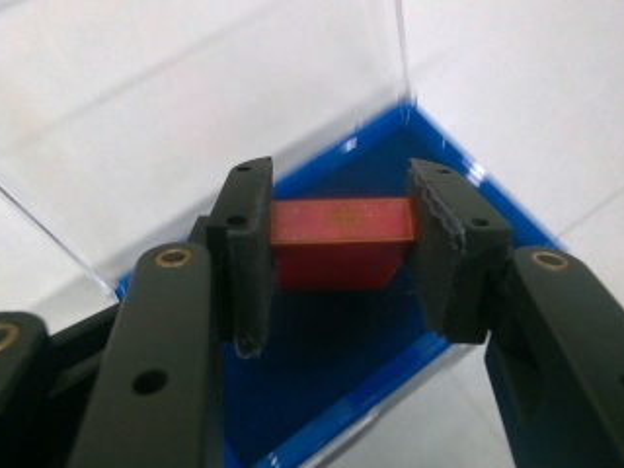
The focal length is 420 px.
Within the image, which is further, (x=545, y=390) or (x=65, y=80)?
(x=65, y=80)

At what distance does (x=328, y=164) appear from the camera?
16.0cm

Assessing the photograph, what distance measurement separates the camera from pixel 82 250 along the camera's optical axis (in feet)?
0.556

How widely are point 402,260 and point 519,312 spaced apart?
4.4cm

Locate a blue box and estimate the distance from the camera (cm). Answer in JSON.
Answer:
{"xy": [326, 342], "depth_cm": 13.6}

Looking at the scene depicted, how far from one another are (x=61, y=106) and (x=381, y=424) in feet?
0.649

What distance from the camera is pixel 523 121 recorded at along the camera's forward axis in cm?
18.2

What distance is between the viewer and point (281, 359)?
13.5cm

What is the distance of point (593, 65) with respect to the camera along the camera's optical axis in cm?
19.2

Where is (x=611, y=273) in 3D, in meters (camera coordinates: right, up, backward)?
(0.109, -0.015, -0.154)

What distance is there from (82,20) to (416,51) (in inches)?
6.87

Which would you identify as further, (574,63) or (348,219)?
(574,63)

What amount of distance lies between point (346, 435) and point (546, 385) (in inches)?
3.16

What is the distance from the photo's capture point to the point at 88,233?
172 millimetres

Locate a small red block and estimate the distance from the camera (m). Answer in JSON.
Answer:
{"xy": [336, 258], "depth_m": 0.110}

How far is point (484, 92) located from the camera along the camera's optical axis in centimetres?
18.9

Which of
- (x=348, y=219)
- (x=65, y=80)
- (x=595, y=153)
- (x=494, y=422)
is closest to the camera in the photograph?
(x=348, y=219)

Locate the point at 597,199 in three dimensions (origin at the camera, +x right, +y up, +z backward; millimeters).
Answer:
(112, 13, -166)

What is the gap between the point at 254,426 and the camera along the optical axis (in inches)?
5.02
